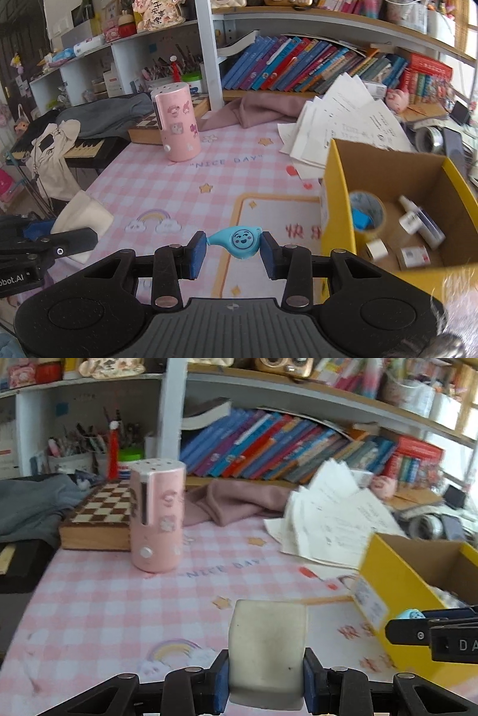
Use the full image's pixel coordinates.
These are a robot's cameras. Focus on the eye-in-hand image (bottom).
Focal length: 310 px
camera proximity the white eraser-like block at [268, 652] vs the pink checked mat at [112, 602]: the white eraser-like block
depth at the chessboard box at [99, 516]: 0.485 m
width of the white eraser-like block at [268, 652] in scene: 0.034 m
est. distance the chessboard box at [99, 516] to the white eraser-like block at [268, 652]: 0.487 m
